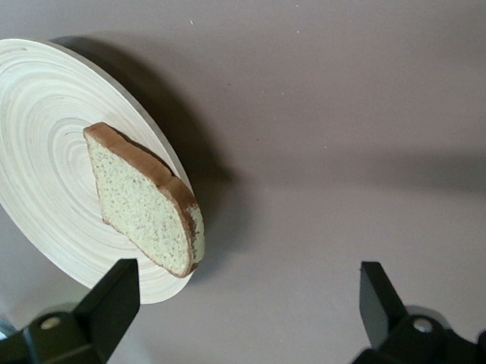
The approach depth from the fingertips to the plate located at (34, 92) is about 21.2 centimetres.
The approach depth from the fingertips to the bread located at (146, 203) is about 15.0 centimetres.
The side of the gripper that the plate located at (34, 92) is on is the left.
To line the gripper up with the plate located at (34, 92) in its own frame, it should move 22.4 centimetres to the left and 7.5 centimetres up.
